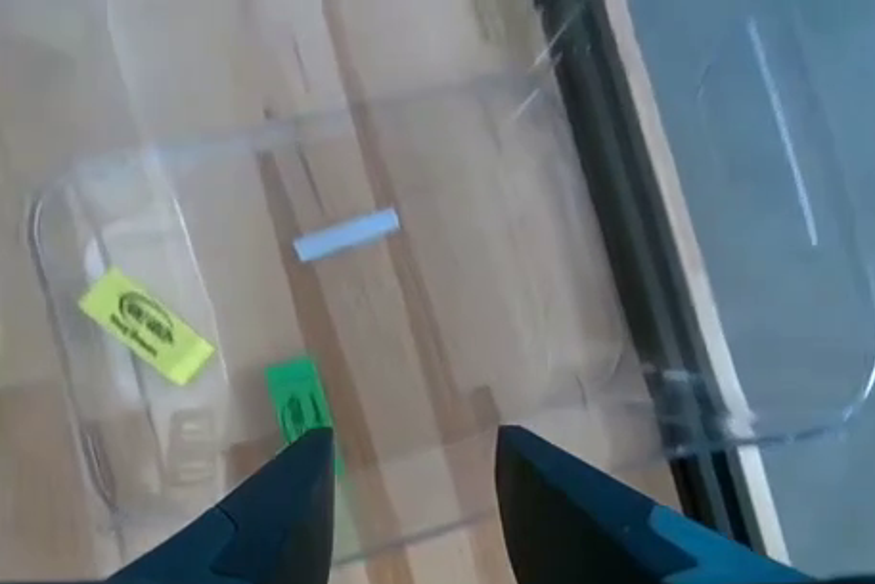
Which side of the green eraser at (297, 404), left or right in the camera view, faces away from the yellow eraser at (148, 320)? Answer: right
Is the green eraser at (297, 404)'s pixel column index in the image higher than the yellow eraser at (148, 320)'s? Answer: yes
